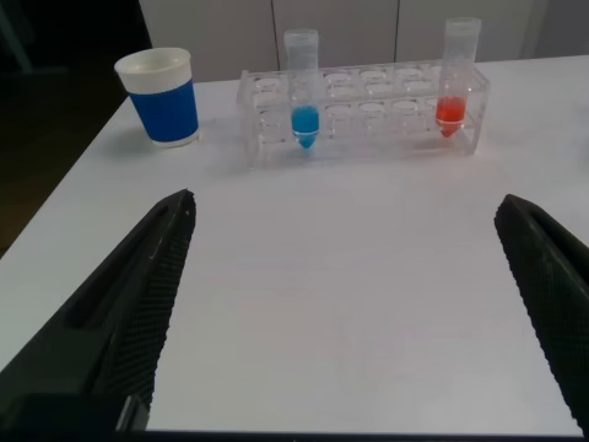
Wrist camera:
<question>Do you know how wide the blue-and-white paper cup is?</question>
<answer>Looks like 6.4 centimetres.</answer>
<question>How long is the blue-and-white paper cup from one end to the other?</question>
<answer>It's about 10.6 centimetres long.</answer>
